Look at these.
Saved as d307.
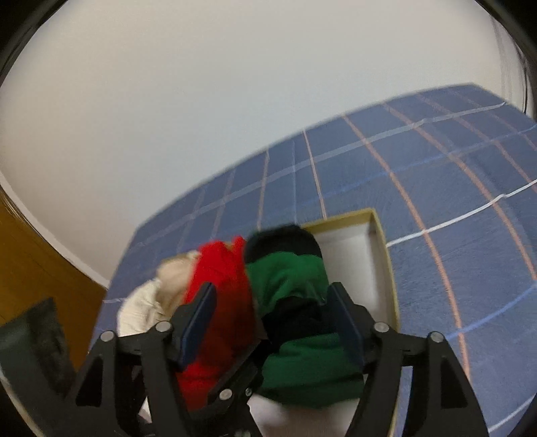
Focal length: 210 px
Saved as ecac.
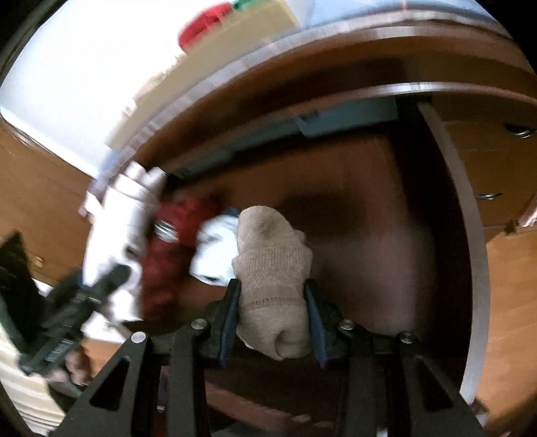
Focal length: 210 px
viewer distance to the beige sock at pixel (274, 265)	11.2 centimetres.
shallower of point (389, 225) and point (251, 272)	Point (251, 272).
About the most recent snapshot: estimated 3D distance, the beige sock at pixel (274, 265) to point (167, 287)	21.2 centimetres.
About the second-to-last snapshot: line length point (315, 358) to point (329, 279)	7.8 centimetres.
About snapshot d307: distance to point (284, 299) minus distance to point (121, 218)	-46.6 centimetres.
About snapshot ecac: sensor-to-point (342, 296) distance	15.1 centimetres.
